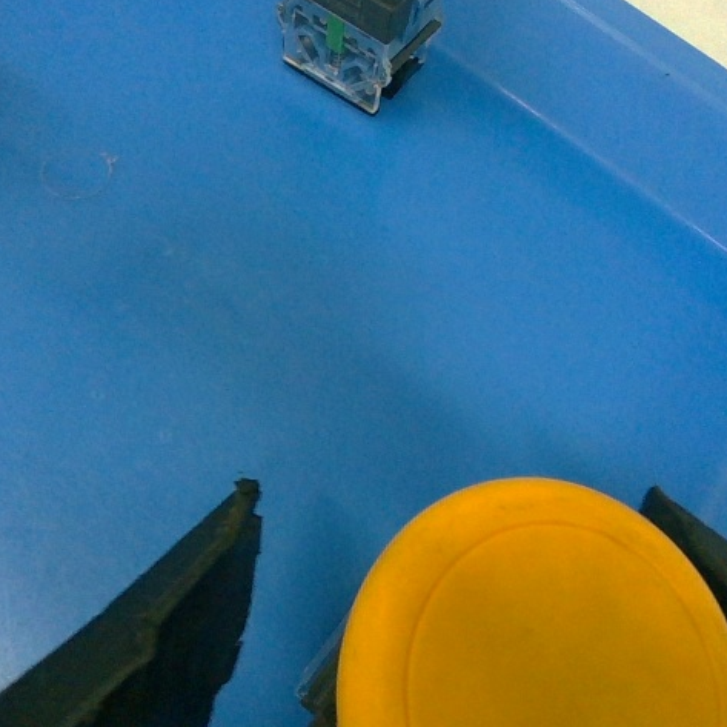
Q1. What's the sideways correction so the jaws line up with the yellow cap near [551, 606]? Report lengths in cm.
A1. 1.0 centimetres to the right

